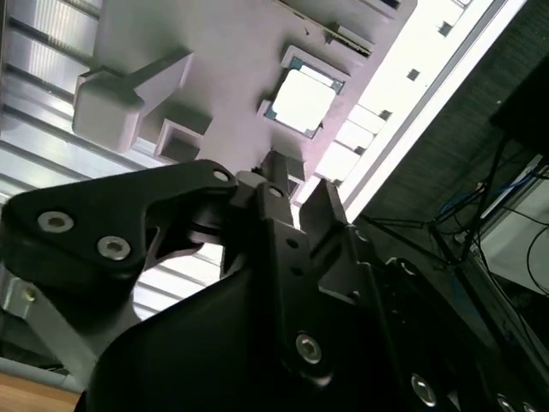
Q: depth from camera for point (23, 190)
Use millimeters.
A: About 359 millimeters from the camera.
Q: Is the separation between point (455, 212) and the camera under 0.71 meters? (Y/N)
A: N
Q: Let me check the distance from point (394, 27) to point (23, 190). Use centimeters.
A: Looks like 39.4 centimeters.
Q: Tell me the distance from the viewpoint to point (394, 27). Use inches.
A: It's 10.4 inches away.
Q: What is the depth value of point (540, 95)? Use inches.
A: Somewhere near 41.4 inches.
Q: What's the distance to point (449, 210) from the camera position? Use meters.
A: About 1.204 meters from the camera.
